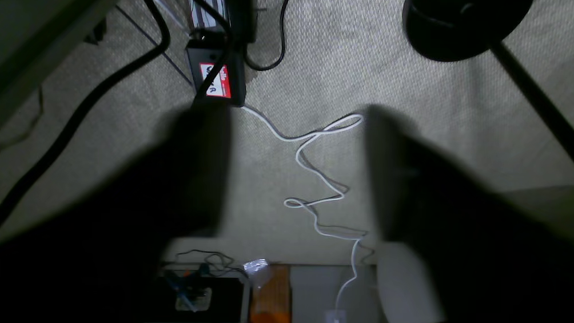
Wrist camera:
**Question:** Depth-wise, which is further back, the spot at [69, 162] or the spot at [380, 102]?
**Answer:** the spot at [69, 162]

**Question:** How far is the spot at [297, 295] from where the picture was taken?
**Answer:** 1761 mm

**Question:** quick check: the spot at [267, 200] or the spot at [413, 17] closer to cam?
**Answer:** the spot at [413, 17]

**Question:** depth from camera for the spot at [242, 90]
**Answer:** 686 mm

